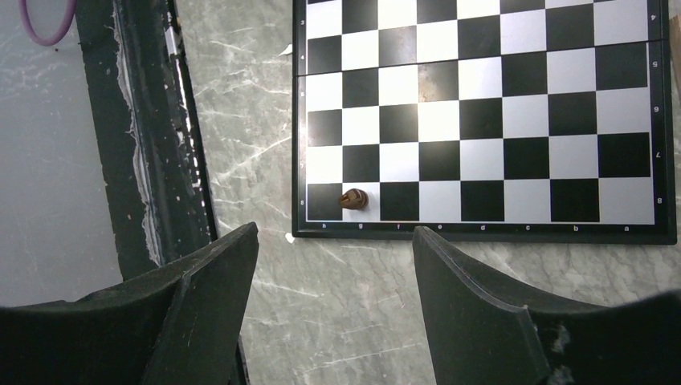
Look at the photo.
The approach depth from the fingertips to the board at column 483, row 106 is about 14.0 cm.
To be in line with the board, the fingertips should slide 11.0 cm to the right.
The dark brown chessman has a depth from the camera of 25.6 cm.
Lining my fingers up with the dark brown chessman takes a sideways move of 1.1 cm to the right.
